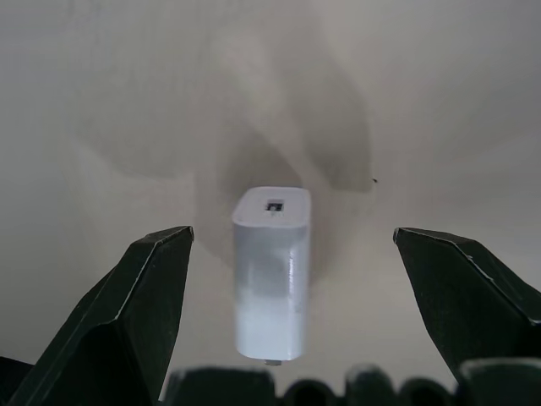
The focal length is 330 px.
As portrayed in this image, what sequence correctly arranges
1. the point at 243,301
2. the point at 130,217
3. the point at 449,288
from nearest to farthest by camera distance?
the point at 449,288 < the point at 243,301 < the point at 130,217

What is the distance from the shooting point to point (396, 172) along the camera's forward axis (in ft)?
0.380

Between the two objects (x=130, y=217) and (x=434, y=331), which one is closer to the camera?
(x=434, y=331)

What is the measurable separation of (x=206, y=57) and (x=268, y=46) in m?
0.021

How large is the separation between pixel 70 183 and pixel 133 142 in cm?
3.4

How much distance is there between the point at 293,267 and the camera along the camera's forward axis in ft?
0.327

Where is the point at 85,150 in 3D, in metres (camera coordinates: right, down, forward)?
(-0.069, -0.020, 0.127)

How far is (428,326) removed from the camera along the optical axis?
8.7 centimetres

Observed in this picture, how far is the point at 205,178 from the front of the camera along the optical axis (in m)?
0.125

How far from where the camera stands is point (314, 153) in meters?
0.117

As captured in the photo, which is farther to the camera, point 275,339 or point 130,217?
point 130,217

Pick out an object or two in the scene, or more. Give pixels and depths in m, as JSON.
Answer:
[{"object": "charger", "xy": [270, 279], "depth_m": 0.101}]

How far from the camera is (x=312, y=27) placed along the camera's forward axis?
102mm

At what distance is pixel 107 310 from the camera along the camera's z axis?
6.0cm

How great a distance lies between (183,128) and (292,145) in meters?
0.040

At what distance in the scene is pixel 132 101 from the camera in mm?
118

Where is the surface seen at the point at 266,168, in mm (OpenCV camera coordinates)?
(0, -12, 121)

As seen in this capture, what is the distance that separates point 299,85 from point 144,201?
74 mm
